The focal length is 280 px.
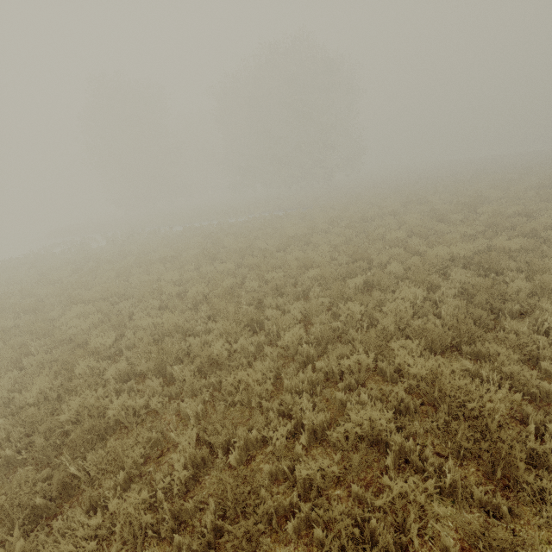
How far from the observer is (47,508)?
335 centimetres

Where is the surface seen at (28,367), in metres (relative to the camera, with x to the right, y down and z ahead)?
(-5.27, 1.96, 5.89)

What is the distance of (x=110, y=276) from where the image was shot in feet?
40.4

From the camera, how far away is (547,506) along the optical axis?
254 centimetres

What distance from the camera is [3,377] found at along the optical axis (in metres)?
6.10

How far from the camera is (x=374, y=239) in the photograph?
424 inches

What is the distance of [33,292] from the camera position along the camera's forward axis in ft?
37.1

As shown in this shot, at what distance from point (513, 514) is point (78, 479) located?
4.99 metres

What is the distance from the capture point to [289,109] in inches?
1312

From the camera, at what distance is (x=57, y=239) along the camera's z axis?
3362 cm

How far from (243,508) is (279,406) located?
4.26 ft

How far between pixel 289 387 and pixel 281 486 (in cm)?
139

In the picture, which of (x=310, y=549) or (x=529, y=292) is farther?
(x=529, y=292)

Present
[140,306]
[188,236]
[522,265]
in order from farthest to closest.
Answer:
[188,236] > [140,306] > [522,265]

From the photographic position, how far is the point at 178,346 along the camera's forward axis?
584 centimetres

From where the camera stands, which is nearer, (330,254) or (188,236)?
(330,254)

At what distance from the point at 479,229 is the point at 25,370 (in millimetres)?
14255

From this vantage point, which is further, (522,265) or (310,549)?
(522,265)

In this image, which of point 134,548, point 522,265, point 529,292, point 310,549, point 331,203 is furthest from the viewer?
point 331,203
